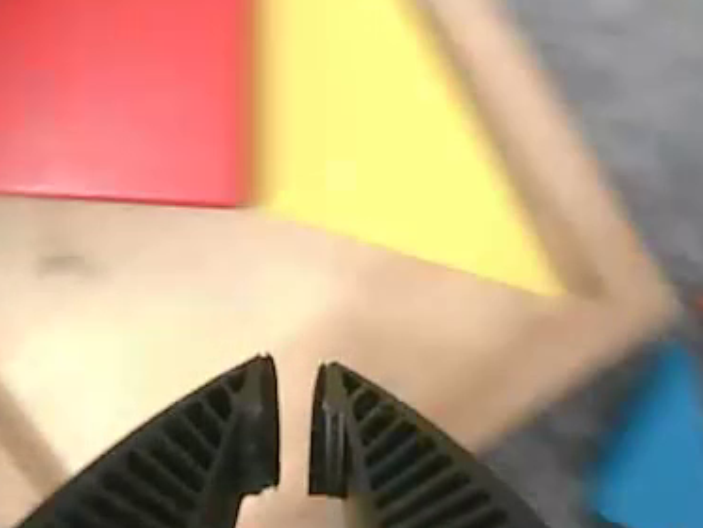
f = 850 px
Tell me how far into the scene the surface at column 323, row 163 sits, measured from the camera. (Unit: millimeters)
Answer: It's 144mm away.
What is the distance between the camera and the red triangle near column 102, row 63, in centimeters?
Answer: The red triangle near column 102, row 63 sits about 13.7cm away.
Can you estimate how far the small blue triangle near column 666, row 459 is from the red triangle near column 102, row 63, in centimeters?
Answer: It comes to 12.3cm.
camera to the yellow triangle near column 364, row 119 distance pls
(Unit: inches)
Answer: 5.7in from the camera.
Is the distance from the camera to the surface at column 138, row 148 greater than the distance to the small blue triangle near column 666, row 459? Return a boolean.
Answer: False
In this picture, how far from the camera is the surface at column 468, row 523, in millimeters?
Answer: It's about 96mm away.
